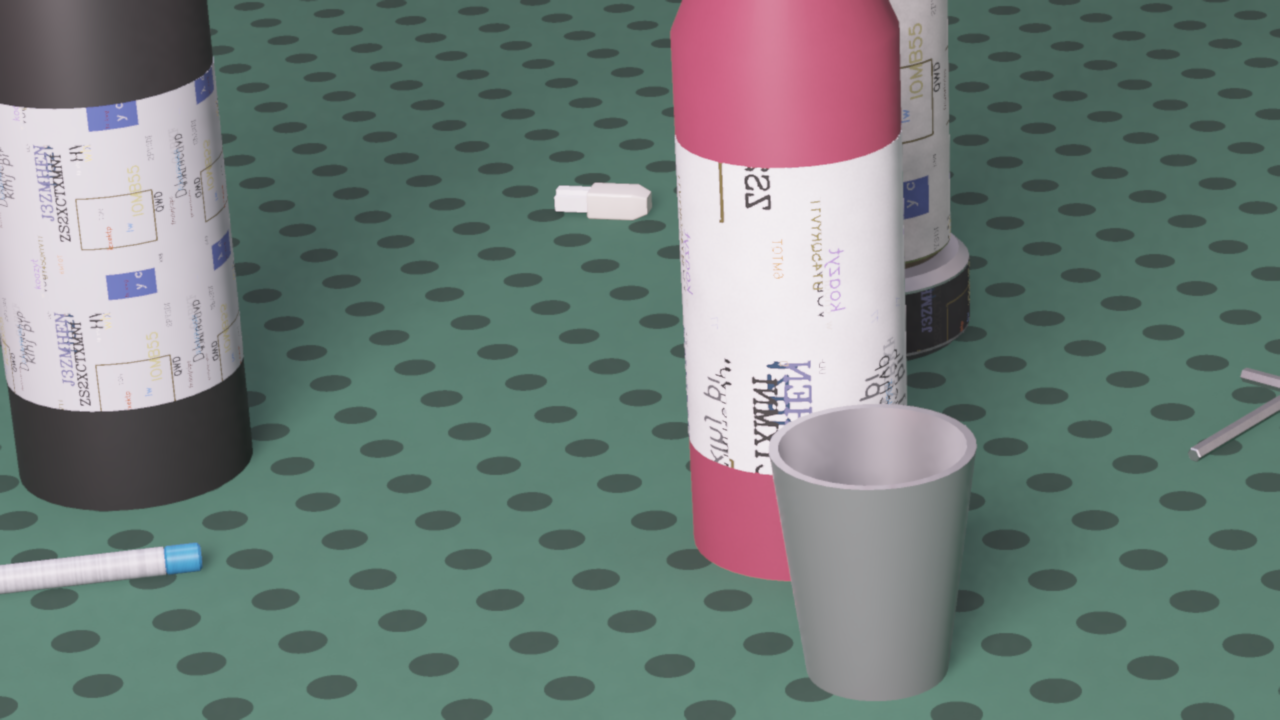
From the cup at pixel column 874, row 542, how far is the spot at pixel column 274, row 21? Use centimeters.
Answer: 83 centimetres
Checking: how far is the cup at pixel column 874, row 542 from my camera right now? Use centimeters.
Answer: 104 centimetres
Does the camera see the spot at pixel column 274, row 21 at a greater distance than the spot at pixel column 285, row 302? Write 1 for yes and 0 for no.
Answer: 1
